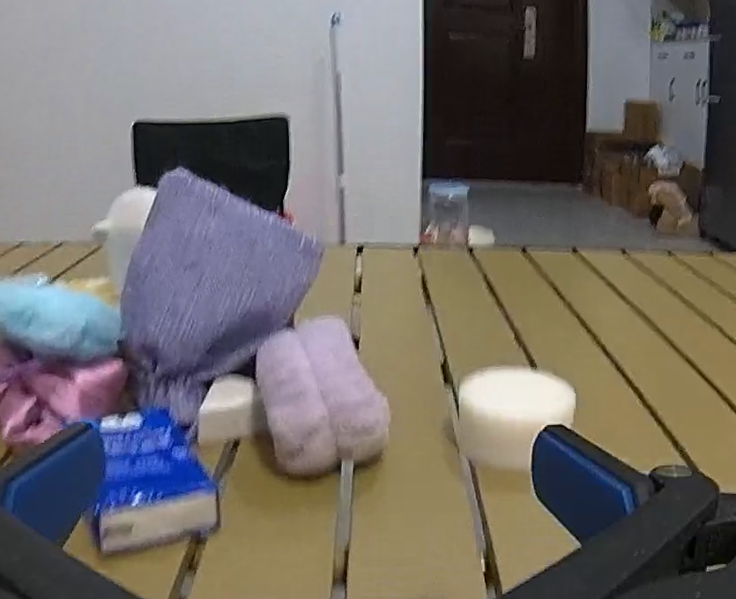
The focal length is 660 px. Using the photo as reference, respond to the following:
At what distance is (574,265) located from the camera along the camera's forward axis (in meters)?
0.657

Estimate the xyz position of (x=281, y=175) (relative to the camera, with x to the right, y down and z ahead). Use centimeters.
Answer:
(-18.6, -26.7, 139.7)

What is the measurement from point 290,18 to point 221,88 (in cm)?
28.6

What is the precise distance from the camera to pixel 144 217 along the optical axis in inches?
14.40

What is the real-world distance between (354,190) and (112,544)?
170.1 centimetres

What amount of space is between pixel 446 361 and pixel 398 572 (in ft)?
0.684

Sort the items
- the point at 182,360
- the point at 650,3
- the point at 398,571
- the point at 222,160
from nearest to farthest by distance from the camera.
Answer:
the point at 398,571, the point at 182,360, the point at 222,160, the point at 650,3

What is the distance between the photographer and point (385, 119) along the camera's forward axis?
1.818 m

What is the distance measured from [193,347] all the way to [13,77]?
1901mm

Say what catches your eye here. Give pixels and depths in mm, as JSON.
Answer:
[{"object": "dark door", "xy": [504, 26], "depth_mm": 3849}, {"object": "white foam disc", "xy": [513, 410], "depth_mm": 311}, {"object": "blue packet", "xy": [152, 476], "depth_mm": 255}]

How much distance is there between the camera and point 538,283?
23.52 inches

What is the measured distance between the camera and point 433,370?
1.383ft

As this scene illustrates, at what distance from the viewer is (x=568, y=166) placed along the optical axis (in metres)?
4.104

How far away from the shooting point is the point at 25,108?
1.798 meters

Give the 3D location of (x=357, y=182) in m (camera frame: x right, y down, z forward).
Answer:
(-0.029, -0.337, 1.876)

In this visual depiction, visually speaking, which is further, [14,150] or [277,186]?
[14,150]

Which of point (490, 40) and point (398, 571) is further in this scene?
point (490, 40)

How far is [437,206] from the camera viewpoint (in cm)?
197.1
